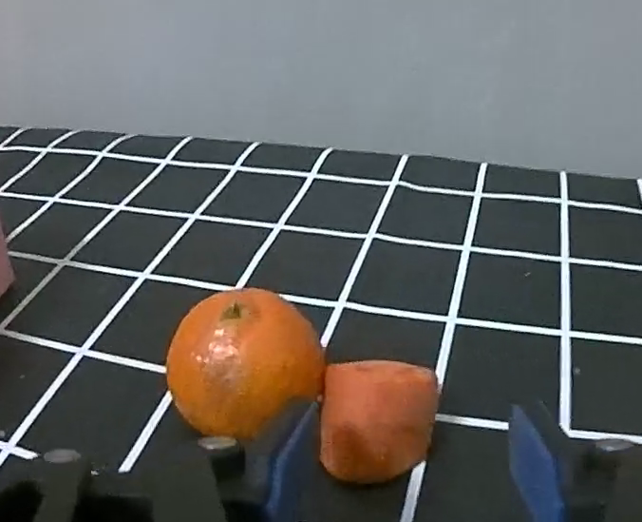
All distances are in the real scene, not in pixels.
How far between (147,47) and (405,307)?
251 mm

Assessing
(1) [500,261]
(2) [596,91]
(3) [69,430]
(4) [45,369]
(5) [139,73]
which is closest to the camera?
(3) [69,430]

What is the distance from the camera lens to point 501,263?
259 millimetres

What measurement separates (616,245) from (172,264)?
0.573ft

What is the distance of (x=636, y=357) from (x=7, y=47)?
426 millimetres

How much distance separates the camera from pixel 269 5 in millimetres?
364

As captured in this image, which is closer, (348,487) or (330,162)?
(348,487)

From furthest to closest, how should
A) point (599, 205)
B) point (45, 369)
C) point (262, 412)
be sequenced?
point (599, 205), point (45, 369), point (262, 412)

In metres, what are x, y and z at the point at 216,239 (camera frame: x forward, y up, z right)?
(0.283, 0.009, -0.042)

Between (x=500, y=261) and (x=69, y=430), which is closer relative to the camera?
(x=69, y=430)

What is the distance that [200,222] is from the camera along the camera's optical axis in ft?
0.96

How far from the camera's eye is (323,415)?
179 mm

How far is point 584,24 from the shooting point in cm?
31.6

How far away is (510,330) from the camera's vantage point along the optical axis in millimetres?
226

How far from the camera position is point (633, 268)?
252mm

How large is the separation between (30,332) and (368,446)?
0.13 meters

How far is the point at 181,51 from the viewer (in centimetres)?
39.4

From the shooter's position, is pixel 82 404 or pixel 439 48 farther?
pixel 439 48

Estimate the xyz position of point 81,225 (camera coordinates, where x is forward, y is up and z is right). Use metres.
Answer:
(0.298, 0.015, -0.105)

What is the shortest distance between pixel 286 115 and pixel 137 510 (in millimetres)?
326

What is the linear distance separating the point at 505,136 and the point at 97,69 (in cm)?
25.2

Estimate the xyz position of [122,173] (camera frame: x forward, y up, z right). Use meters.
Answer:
(0.338, 0.042, -0.098)

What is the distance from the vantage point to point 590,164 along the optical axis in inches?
13.67
